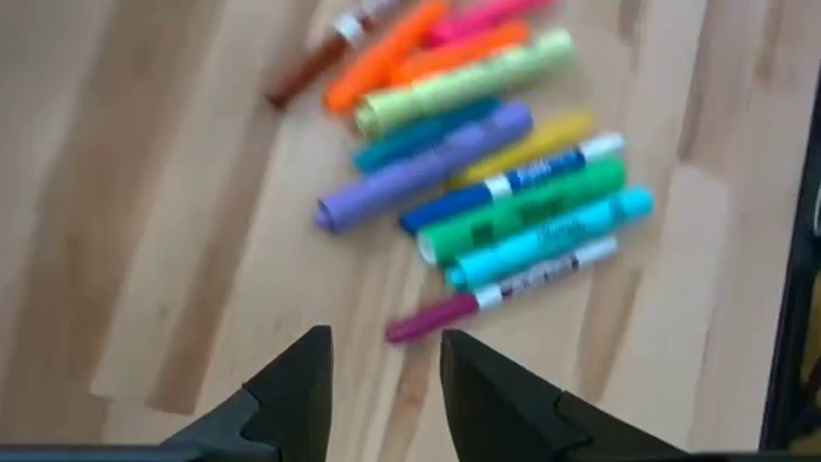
[request] If the frame were rotated by one half-turn, where would the teal marker near x=625, y=207 sit relative to the purple marker near x=366, y=198, left or right?
[reply] Left.
[request] Would the right arm have the shorter reach to the teal marker near x=625, y=207, if arms stood at the photo's left and right edges?
[reply] Yes.
